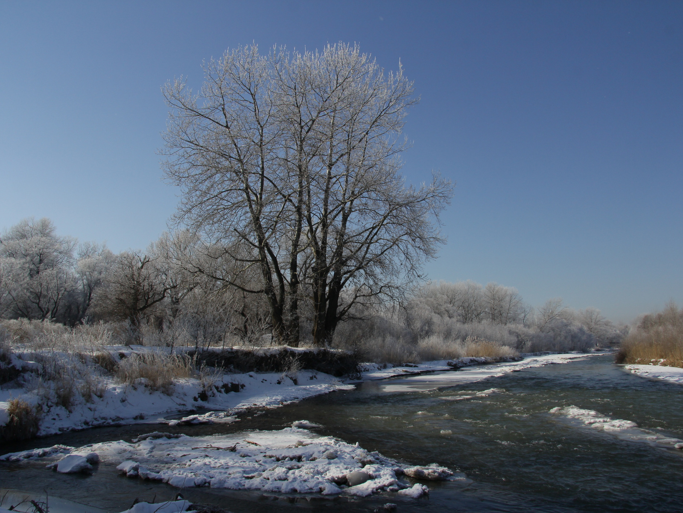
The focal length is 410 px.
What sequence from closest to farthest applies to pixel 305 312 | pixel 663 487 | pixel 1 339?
pixel 663 487, pixel 1 339, pixel 305 312

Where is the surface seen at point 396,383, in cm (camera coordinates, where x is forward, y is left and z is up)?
(1606, -217, -496)

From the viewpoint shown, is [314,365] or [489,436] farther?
[314,365]

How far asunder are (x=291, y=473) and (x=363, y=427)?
324 centimetres

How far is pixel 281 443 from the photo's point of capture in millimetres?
6774

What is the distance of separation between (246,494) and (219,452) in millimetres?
1593

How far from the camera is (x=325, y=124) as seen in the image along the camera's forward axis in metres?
18.0

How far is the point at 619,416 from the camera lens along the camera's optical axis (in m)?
8.71

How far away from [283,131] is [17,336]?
11.5 metres

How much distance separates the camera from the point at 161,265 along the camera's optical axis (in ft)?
102

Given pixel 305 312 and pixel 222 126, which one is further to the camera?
pixel 305 312

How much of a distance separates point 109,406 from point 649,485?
957 cm

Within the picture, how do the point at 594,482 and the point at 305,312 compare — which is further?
the point at 305,312

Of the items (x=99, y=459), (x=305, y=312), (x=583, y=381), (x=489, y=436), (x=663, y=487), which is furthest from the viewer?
(x=305, y=312)

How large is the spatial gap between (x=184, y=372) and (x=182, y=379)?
34 centimetres

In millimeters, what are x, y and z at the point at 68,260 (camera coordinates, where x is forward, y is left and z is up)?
(48222, 31371, -466)

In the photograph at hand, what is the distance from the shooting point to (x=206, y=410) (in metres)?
10.1

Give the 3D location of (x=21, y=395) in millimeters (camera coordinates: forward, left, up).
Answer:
(7924, 6026, -2623)

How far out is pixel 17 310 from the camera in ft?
126

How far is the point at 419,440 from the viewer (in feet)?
23.2

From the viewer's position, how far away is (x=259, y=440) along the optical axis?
7.00 metres

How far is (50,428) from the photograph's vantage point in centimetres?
768

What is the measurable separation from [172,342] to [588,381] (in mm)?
14969
